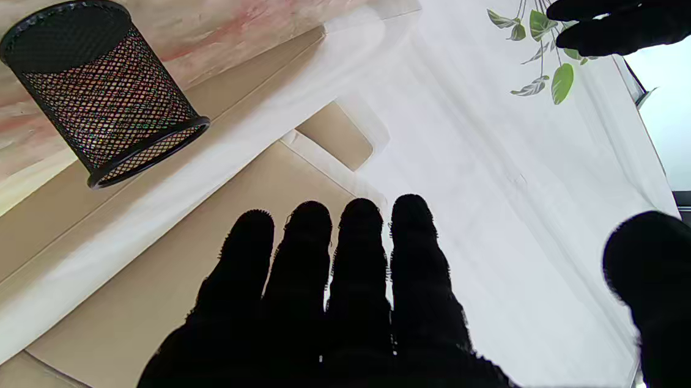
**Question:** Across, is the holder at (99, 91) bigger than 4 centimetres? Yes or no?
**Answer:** yes

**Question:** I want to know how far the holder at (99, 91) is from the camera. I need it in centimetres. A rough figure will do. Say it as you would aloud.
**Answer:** twenty-one centimetres

